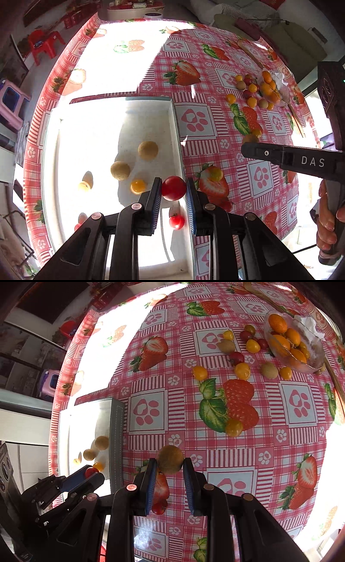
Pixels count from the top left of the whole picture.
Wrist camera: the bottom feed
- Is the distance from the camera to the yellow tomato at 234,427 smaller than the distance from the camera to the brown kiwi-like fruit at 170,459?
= No.
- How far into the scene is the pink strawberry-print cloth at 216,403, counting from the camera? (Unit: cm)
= 17.3
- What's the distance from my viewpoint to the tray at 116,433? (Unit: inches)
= 8.0
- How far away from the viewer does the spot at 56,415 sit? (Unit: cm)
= 27.2
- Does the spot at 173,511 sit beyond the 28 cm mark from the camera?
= No.
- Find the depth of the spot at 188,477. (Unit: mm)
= 92
